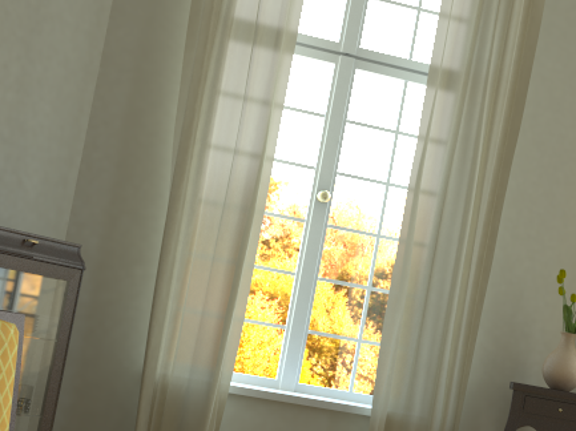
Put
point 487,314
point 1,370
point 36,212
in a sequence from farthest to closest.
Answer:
1. point 487,314
2. point 36,212
3. point 1,370

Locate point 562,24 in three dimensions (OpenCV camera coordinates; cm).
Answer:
(148, -104, 634)

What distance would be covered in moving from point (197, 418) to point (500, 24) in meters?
2.53

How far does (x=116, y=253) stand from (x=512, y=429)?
7.01 feet

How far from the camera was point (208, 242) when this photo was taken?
19.0 ft

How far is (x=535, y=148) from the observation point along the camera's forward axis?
6.26 meters

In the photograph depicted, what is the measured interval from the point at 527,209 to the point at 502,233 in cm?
19

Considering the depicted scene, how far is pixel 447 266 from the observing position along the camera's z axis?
5.94 metres

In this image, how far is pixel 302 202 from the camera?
6.37 meters

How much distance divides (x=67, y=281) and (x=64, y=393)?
88cm

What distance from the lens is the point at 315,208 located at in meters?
6.34

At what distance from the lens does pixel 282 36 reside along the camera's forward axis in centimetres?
585

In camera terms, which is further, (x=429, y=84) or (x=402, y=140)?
(x=402, y=140)

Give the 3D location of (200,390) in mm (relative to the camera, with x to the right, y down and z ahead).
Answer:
(-415, 833, 5639)

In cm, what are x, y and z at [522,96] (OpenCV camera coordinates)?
(121, -62, 607)

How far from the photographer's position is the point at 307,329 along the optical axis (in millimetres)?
6306

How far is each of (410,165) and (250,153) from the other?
109 cm

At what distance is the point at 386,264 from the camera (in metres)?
6.42

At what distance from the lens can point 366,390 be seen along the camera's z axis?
635cm

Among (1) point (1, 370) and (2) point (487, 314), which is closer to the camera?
(1) point (1, 370)

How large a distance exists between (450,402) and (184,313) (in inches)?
55.2

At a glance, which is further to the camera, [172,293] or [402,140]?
[402,140]

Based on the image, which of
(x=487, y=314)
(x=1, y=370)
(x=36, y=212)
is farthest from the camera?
(x=487, y=314)
